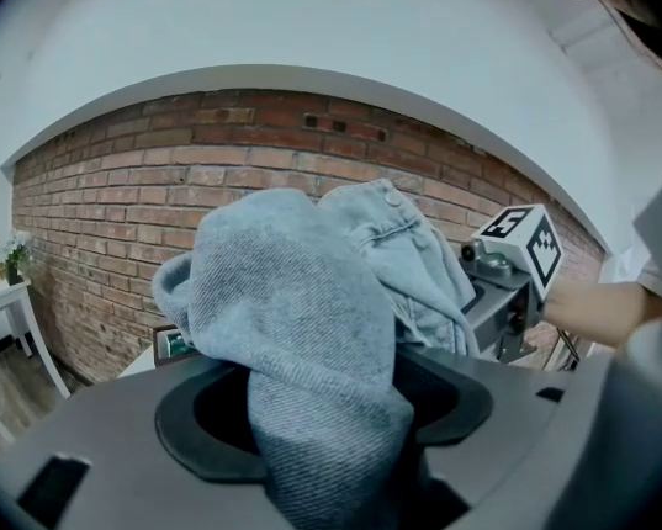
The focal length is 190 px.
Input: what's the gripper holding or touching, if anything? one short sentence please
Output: it's holding a piece of light blue denim clothing.
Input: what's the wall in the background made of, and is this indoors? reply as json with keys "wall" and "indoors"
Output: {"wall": "brick", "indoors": true}
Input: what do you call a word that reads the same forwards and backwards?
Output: a palindrome
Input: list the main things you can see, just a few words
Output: light blue denim, brick wall, cube with black and white markers, someone's arm, white table, plant
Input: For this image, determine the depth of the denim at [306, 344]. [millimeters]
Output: 61 mm
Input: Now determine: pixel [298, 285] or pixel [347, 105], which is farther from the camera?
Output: Pixel [347, 105]
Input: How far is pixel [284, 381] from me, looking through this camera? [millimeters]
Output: 56 mm
